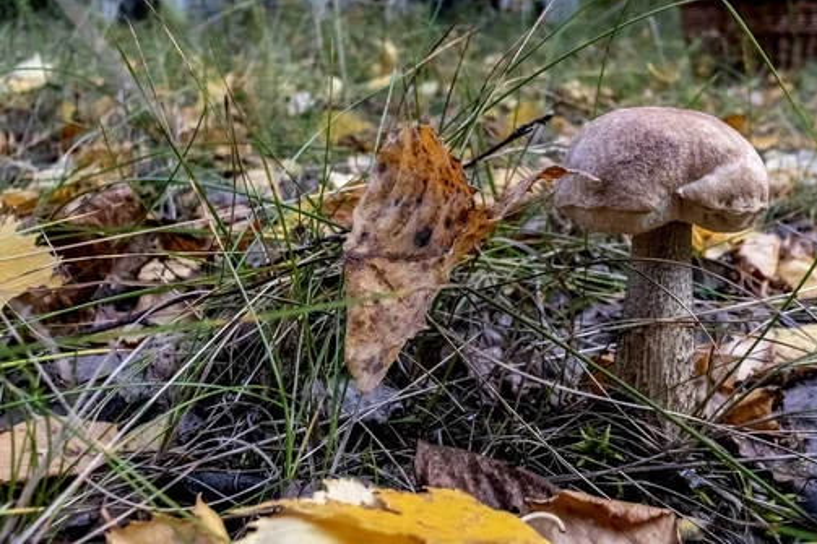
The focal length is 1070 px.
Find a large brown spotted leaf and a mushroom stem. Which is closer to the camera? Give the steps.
Large brown spotted leaf: pixel (410, 246), depth: about 33.3 cm
Mushroom stem: pixel (655, 302), depth: about 37.7 cm
Compare the depths: 33.3 < 37.7
Closer to the camera: large brown spotted leaf
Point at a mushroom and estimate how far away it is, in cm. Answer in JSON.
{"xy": [660, 218], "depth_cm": 34.3}
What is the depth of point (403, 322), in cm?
31.7
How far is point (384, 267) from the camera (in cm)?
32.9
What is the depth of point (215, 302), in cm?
37.5
